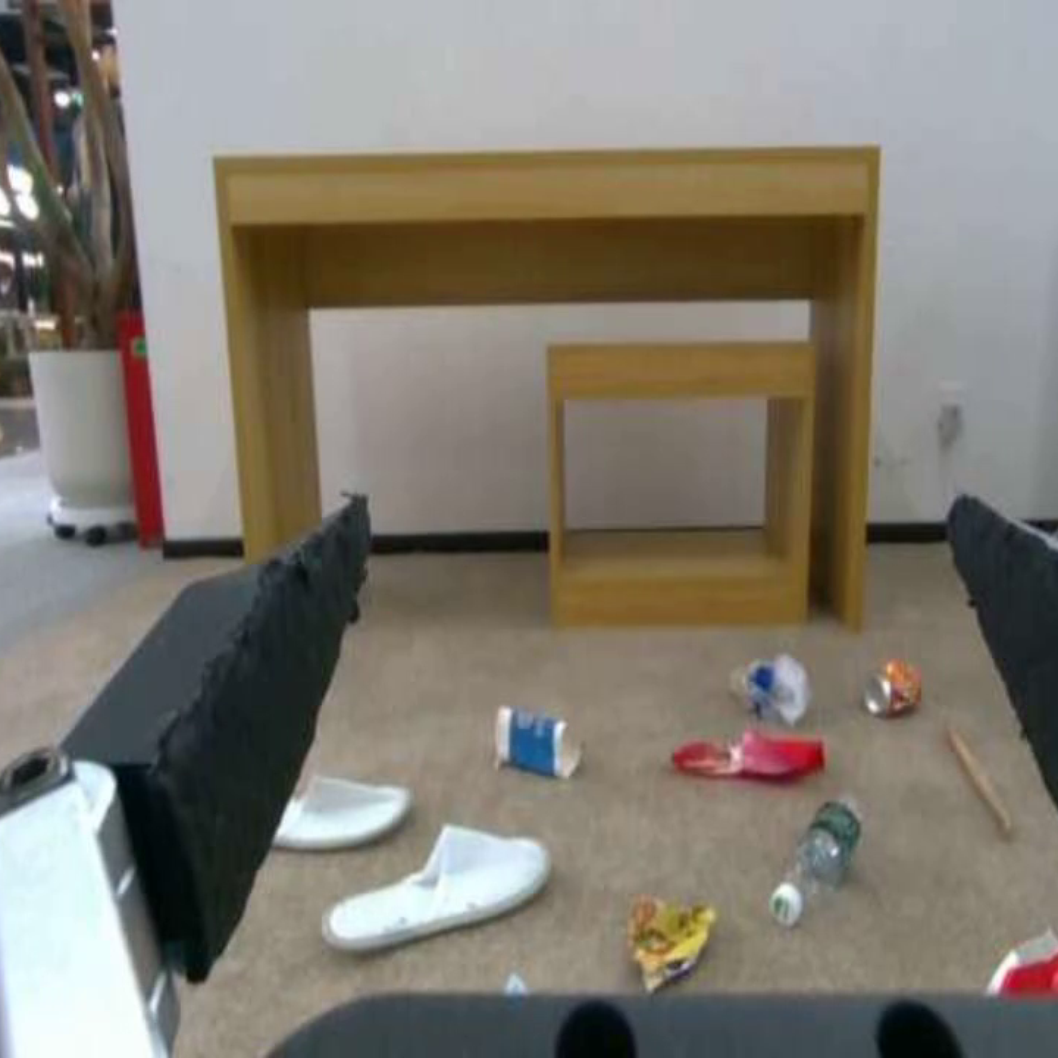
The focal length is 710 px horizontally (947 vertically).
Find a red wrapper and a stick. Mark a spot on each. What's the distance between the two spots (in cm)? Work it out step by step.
Red wrapper: pixel (753, 758), depth ~ 105.7 cm
Stick: pixel (973, 769), depth ~ 105.5 cm
Difference in the image plane ~ 32.9 cm
Depth difference = 105.7 - 105.5 = 0.2 cm
Straight-line distance = sqrt(difference in the image plane**2 + depth difference**2) = sqrt(32.9**2 + 0.2**2) = 32.9 cm
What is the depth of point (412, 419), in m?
2.15
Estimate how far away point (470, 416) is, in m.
2.15
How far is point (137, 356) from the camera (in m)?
2.20
